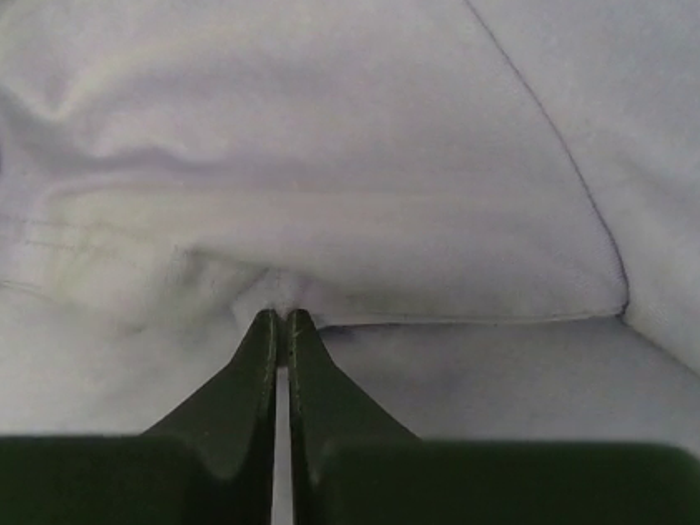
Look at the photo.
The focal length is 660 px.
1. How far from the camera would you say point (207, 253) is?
The camera is 17.0 cm from point (207, 253).
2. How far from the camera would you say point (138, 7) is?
The camera is 18.2 cm from point (138, 7).
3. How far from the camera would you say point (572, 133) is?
The camera is 15.0 cm from point (572, 133).
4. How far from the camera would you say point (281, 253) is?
The camera is 16.4 cm from point (281, 253).
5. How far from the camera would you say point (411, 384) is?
The camera is 16.2 cm from point (411, 384).
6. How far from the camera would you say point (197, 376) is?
The camera is 17.7 cm from point (197, 376).
